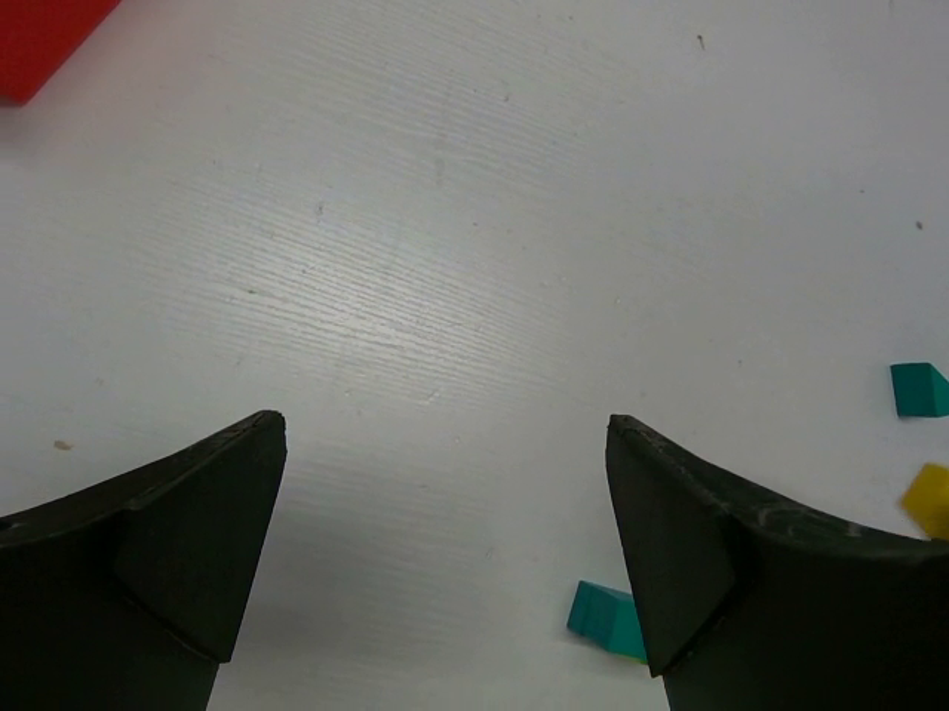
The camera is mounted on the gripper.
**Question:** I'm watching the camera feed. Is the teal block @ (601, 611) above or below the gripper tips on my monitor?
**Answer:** below

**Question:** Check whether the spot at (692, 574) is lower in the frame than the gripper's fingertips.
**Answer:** yes

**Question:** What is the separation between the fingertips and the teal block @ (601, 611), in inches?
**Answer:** about 7 in

